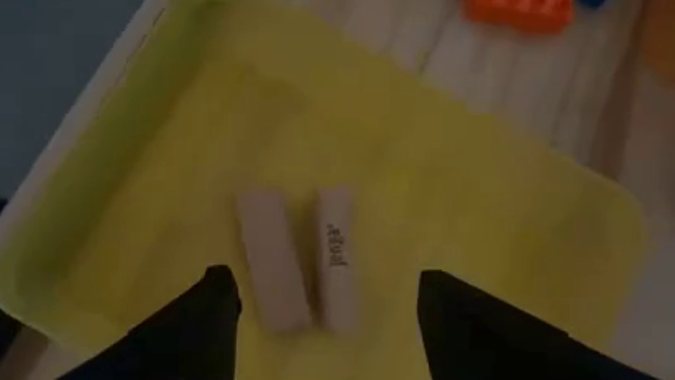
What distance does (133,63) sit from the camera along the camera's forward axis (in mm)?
236

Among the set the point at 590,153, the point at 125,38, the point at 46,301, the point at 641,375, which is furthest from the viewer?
the point at 590,153

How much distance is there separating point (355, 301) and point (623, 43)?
0.266m

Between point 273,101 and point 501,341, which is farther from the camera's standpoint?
point 273,101

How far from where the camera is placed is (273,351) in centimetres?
27.9

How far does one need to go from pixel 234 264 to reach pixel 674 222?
276mm

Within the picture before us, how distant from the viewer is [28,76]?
1102 millimetres

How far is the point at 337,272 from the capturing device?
0.883 feet

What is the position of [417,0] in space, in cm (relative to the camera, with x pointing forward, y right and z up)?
(35.7, 5.2, 12.3)

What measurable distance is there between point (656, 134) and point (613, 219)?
11.8 cm

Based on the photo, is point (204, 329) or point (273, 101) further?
point (273, 101)

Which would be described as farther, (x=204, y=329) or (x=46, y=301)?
(x=46, y=301)

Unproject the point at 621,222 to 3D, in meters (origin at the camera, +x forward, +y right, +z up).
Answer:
(0.278, 0.141, -0.017)

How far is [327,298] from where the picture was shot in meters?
0.266

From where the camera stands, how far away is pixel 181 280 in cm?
27.8

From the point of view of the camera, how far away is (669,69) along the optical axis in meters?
0.382

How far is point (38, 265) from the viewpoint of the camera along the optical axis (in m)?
0.235

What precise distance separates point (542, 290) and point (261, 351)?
6.60 inches

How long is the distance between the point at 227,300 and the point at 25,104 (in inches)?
47.67

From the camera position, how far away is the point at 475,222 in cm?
32.3

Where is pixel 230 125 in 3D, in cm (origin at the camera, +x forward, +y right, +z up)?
(30.6, -6.2, 3.7)

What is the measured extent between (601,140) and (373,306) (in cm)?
18.8

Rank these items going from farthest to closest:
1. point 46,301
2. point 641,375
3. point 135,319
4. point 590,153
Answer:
point 590,153 > point 135,319 > point 46,301 > point 641,375
